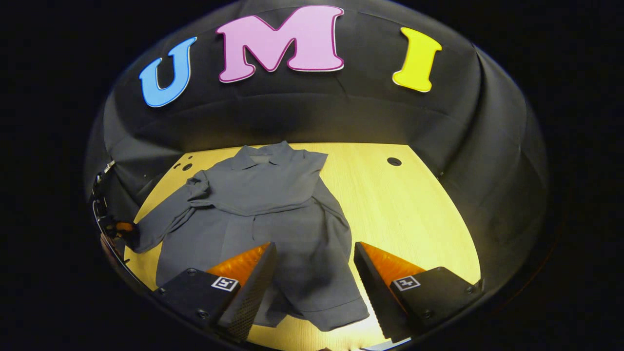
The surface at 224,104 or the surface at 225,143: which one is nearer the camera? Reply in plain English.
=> Weighing the surface at 224,104 against the surface at 225,143 for camera distance, the nearer is the surface at 224,104.
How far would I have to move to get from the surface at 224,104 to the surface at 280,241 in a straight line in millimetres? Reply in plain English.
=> distance from the surface at 224,104 to the surface at 280,241 is roughly 499 millimeters
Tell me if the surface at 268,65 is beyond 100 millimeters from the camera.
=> yes
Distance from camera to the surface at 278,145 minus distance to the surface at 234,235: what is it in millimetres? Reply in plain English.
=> Along the optical axis, the surface at 278,145 is offset behind the surface at 234,235 by 293 millimeters.
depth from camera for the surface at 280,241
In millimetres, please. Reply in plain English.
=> The camera's distance to the surface at 280,241 comes out to 291 millimeters.
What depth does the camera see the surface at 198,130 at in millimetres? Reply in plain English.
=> The surface at 198,130 lies at roughly 487 millimeters from the camera.
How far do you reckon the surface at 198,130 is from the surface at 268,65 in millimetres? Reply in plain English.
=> A straight line from the surface at 198,130 to the surface at 268,65 would be 415 millimeters long.
